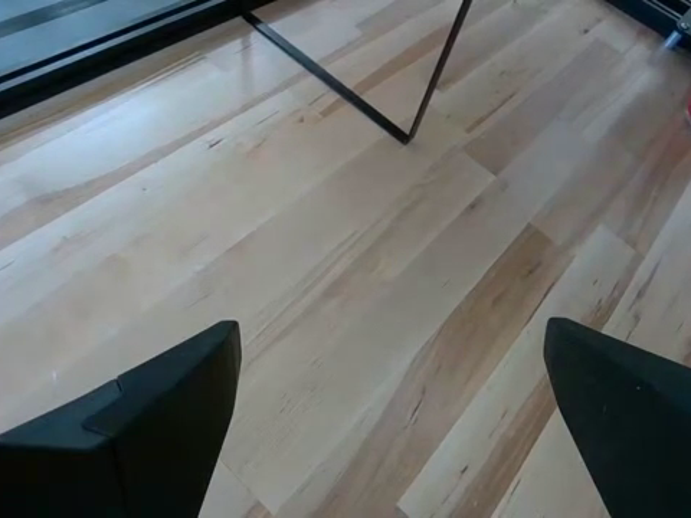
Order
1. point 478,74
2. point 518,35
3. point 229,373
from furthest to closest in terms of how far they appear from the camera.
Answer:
1. point 518,35
2. point 478,74
3. point 229,373

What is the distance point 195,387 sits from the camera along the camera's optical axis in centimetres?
8.3

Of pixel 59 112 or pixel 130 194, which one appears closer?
pixel 130 194

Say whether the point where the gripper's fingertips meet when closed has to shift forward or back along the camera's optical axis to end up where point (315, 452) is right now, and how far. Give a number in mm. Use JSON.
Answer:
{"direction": "forward", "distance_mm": 146}

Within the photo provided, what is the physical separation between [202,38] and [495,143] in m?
0.273

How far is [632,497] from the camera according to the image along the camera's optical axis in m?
0.077

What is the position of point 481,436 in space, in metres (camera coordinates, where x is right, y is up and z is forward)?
(0.081, -0.106, 0.275)

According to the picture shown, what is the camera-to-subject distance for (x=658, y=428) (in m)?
0.070

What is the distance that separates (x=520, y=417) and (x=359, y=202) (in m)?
0.183

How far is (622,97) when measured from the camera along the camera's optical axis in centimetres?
48.4

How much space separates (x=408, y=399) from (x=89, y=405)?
233 millimetres

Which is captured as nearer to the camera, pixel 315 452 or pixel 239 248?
pixel 315 452

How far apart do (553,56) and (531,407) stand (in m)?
0.390

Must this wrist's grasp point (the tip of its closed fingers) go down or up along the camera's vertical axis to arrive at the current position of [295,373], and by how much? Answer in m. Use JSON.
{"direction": "down", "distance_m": 0.048}

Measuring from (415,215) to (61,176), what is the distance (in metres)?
0.248

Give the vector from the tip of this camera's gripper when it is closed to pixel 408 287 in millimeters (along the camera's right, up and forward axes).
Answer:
(31, 1, 210)

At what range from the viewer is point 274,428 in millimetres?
258

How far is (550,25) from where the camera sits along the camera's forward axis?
529mm

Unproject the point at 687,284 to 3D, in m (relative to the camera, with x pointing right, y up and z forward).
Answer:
(0.275, -0.020, 0.367)

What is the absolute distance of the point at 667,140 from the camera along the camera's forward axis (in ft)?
1.510

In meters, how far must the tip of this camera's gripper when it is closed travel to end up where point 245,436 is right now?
0.176

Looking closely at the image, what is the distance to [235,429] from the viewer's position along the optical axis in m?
0.254

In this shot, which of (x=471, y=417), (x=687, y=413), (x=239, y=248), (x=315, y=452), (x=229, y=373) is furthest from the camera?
(x=239, y=248)

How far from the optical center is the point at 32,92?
342mm

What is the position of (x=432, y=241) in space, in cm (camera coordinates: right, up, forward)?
(6.4, 1.3, 34.3)

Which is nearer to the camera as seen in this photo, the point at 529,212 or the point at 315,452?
the point at 315,452

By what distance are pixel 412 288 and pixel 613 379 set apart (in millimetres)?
238
